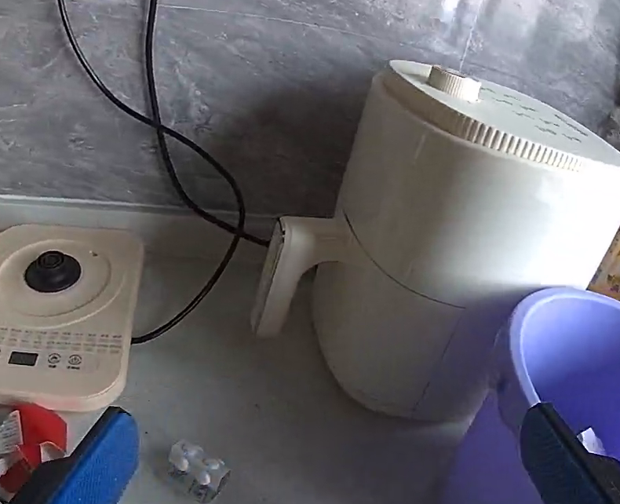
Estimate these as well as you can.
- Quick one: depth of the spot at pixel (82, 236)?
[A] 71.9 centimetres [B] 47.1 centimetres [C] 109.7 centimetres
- [B] 47.1 centimetres
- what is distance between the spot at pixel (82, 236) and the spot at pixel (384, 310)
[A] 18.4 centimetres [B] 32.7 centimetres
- [B] 32.7 centimetres
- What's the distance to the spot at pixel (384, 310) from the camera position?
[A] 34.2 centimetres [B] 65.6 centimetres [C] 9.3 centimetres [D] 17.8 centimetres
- [A] 34.2 centimetres
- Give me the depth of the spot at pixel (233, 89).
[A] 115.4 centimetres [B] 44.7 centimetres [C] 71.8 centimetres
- [B] 44.7 centimetres
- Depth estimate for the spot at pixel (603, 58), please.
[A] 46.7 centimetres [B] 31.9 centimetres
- [A] 46.7 centimetres
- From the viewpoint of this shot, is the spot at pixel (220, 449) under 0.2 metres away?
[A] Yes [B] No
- [B] No
